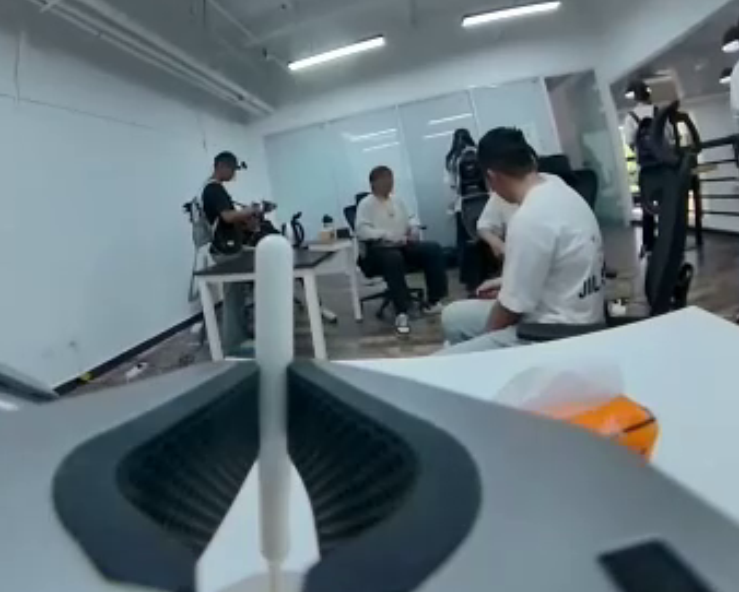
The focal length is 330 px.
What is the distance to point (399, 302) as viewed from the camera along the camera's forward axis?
2765mm

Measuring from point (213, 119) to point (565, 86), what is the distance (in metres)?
5.085

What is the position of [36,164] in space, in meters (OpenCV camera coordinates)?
(-2.213, -0.752, 1.354)

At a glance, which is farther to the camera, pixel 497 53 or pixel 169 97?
pixel 497 53

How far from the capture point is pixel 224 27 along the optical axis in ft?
9.222

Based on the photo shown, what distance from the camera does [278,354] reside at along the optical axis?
0.107m

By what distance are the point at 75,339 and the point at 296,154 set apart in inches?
154.58

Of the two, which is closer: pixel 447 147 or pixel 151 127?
pixel 151 127

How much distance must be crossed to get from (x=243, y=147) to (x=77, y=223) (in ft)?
9.871

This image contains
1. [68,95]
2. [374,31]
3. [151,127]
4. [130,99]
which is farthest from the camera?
[374,31]

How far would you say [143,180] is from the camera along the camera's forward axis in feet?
7.840

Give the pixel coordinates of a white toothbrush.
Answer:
(274, 296)

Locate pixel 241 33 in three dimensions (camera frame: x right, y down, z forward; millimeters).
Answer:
(-1473, -3302, 3073)

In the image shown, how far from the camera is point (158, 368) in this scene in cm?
224.2

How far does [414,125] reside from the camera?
14.379 feet

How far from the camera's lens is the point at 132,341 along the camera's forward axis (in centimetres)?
238.6

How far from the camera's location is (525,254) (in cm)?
98.3

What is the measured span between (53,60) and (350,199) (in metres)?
4.014
